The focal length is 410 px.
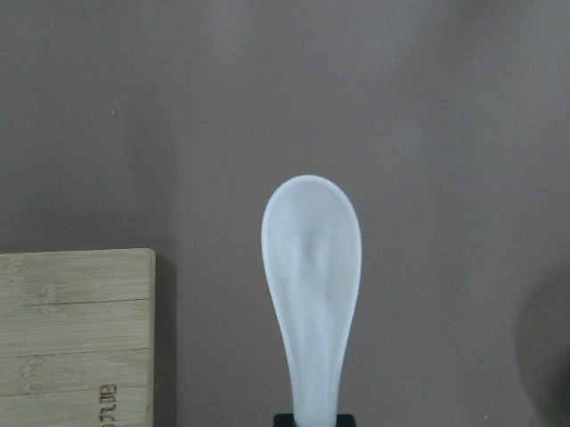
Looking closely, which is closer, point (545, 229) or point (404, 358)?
point (404, 358)

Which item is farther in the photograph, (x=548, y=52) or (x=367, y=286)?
(x=548, y=52)

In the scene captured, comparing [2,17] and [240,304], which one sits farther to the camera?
[2,17]

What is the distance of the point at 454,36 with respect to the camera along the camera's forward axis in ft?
1.154

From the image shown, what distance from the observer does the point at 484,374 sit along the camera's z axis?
0.971 feet

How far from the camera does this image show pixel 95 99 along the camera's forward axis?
308 mm

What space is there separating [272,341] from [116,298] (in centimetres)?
10.7

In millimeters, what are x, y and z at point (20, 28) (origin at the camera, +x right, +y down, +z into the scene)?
(-202, -143, 313)

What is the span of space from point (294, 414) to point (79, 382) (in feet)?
0.475

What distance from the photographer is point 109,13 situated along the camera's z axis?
1.060 feet

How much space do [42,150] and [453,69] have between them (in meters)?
0.327

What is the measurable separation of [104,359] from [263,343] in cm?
10.1

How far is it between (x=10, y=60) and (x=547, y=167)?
1.397 ft

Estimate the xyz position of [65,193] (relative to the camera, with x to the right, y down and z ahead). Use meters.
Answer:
(-0.155, -0.016, 0.292)

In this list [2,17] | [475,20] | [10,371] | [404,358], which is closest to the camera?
[10,371]

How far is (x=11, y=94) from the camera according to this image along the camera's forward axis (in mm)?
302

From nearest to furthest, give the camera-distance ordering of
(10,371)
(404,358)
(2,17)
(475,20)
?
(10,371) < (404,358) < (2,17) < (475,20)

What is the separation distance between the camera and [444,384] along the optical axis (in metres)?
0.292

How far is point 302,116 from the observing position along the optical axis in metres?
0.322

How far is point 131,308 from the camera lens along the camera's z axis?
10.48 inches

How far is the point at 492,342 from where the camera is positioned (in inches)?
11.88

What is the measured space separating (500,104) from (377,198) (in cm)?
13.7

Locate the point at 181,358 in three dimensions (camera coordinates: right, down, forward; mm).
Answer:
(-70, 95, 278)
